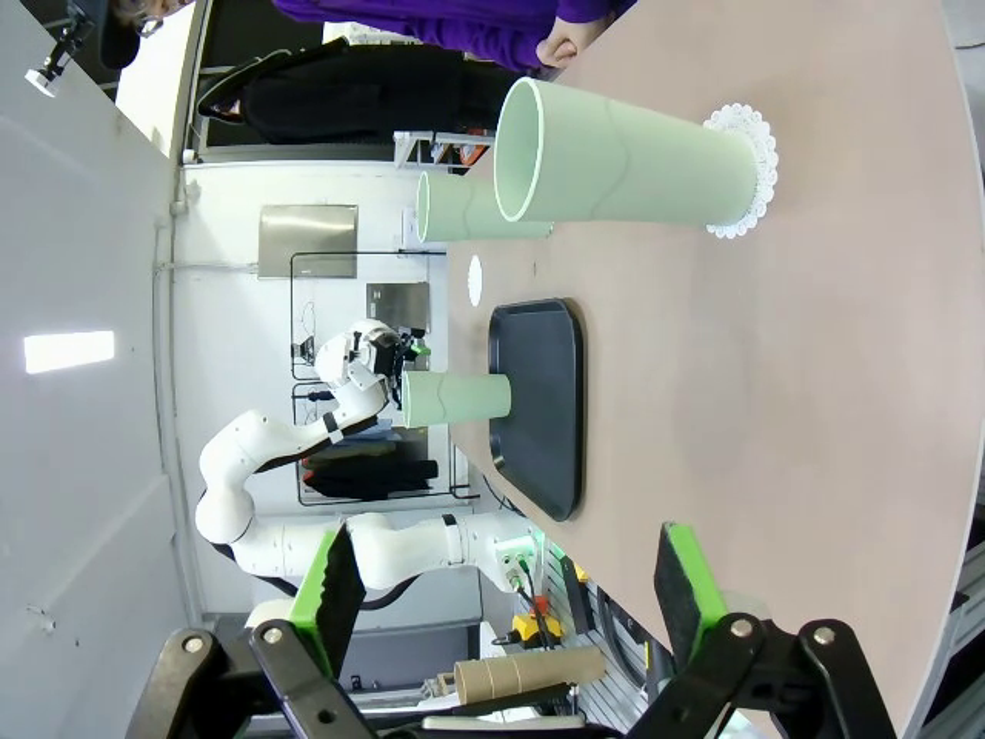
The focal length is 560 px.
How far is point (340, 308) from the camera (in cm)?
434.2
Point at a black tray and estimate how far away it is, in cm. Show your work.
Position in the image: (534, 337)
Endpoints: (535, 302), (535, 504)
Apparent span = 504 - 302 = 202 px
True span ≈ 26.3 cm
Depth = focal length * true span / apparent span = 560 * 26.3 / 202 = 72.9 cm
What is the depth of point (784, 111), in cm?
29.0
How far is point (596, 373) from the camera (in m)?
0.574
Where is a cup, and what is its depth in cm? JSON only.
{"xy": [579, 154], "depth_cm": 27.8}
